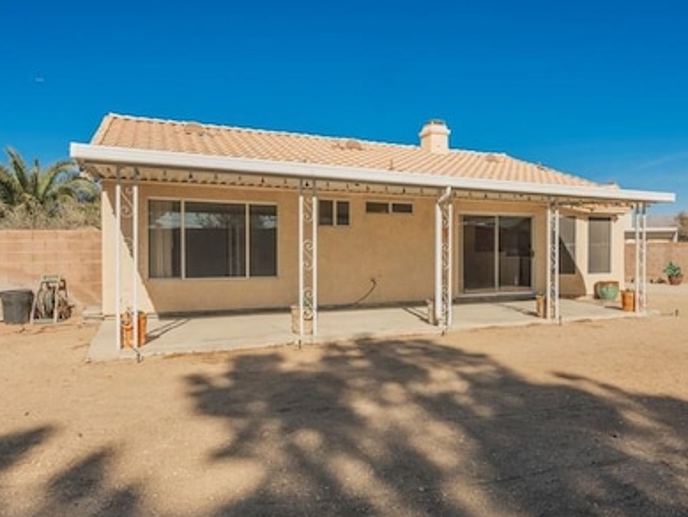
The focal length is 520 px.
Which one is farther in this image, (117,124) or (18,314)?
(117,124)

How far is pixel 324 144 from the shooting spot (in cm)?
1343

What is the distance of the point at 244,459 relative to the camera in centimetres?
361

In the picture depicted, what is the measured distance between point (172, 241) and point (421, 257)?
5412 mm

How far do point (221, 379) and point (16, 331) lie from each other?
5180 mm

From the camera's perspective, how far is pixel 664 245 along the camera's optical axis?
66.5 feet

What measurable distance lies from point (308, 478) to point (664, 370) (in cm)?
476

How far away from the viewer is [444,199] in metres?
8.84

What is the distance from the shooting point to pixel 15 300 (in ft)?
30.4

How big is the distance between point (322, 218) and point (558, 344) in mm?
5235

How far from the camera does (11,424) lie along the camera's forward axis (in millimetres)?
4327

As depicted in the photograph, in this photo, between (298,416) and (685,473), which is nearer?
(685,473)

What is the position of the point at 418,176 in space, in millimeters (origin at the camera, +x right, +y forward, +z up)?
(1179, 8322, 1308)

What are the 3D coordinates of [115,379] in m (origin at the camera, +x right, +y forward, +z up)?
(-2.49, 5.68, -1.32)

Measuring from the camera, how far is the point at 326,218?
10.9m

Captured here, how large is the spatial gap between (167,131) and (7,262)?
4.08 metres

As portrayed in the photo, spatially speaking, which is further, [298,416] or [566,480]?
[298,416]

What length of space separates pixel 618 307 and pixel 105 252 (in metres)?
10.9

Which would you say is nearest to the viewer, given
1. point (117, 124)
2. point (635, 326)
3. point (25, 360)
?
point (25, 360)

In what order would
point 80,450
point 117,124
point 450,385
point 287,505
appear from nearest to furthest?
point 287,505 → point 80,450 → point 450,385 → point 117,124

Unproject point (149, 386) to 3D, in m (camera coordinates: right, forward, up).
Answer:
(-2.02, 5.41, -1.33)

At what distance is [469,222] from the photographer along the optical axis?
1242cm

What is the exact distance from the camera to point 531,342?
7800 mm
